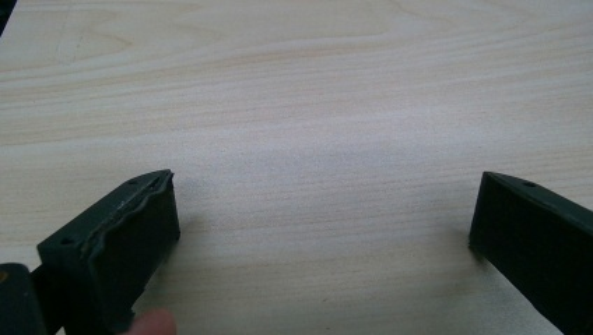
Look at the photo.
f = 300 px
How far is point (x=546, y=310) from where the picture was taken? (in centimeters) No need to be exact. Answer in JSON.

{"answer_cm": 7}

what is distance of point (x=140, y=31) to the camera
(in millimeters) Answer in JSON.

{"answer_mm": 149}

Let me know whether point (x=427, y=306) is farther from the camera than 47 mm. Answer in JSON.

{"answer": true}

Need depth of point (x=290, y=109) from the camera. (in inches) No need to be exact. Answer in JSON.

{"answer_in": 5}

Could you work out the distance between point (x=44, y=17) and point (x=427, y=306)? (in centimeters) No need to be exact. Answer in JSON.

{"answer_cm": 22}

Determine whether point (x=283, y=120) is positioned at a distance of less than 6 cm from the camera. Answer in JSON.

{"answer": false}

